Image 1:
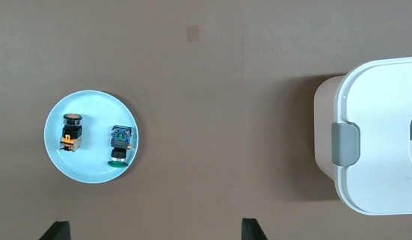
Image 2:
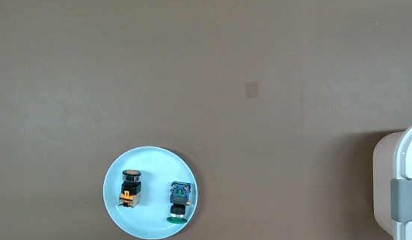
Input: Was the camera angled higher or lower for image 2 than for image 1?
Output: Higher
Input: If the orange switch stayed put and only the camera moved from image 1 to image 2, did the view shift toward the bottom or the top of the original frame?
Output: The top
